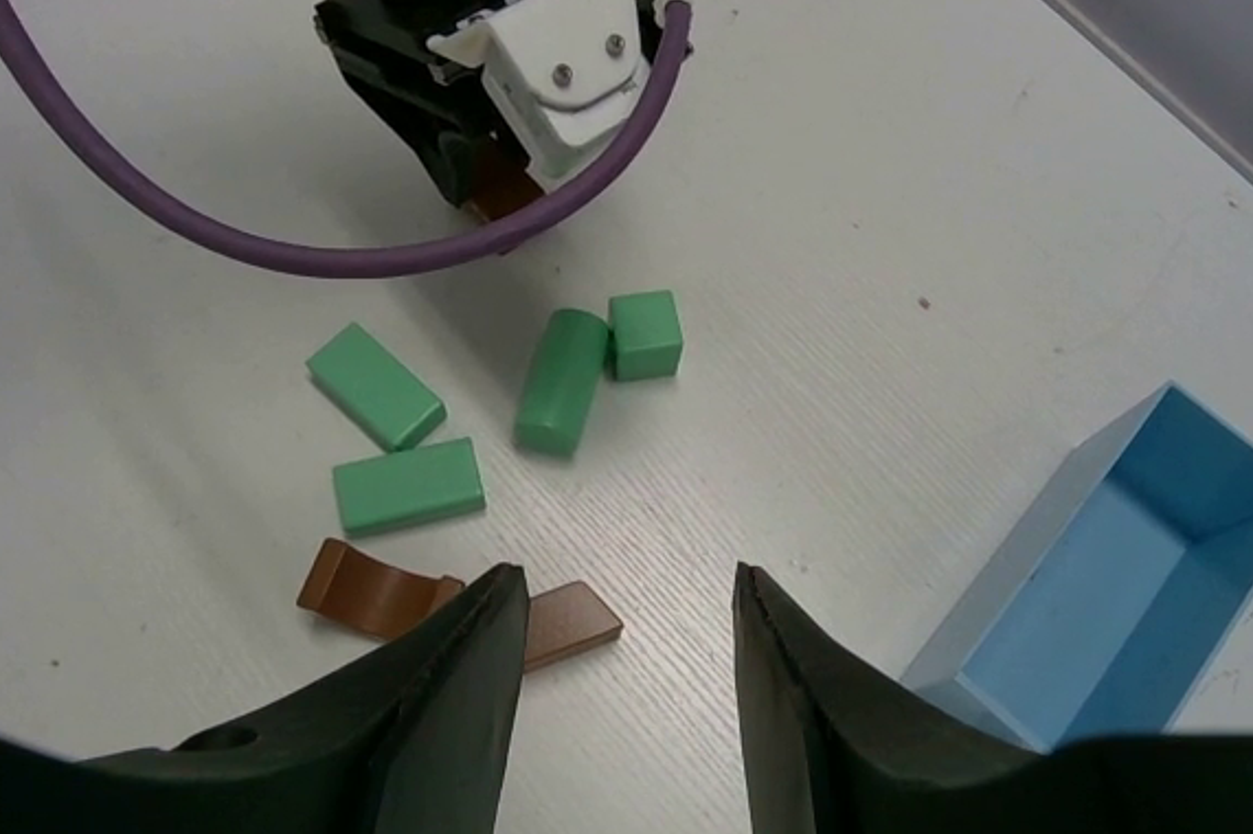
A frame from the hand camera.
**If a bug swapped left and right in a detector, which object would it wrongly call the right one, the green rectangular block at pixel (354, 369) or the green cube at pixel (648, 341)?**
the green rectangular block

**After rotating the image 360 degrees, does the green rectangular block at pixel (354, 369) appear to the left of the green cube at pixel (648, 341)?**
yes

